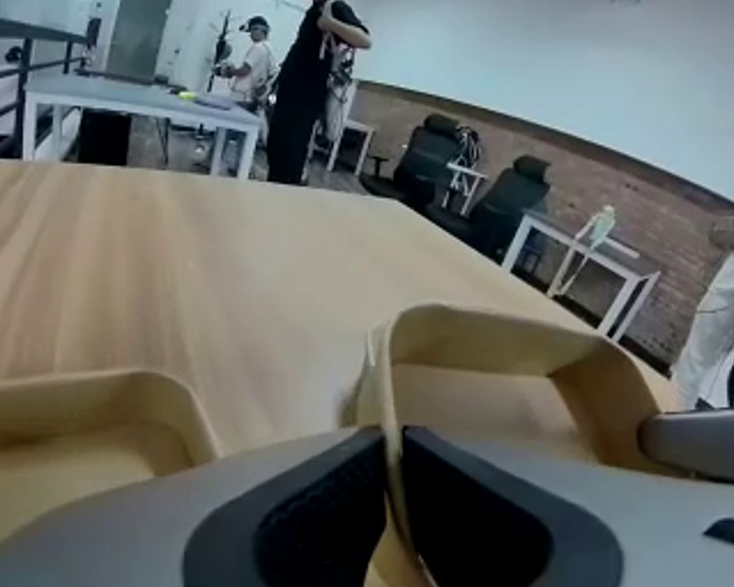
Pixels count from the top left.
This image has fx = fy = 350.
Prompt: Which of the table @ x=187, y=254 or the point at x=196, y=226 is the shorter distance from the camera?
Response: table @ x=187, y=254

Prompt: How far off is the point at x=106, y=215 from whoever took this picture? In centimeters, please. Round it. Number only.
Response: 38

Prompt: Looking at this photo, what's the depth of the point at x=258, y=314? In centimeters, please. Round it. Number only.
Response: 33

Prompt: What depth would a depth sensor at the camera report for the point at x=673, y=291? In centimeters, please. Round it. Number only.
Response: 207

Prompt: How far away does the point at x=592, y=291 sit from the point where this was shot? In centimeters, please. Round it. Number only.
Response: 258

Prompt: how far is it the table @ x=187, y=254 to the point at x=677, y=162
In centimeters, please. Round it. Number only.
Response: 297

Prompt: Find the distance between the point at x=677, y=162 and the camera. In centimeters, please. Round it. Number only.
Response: 183

